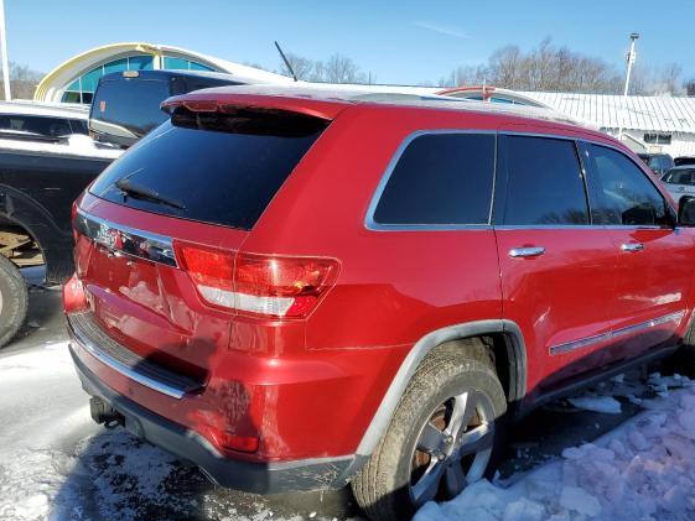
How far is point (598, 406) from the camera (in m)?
4.301
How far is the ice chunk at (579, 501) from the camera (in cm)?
288.9
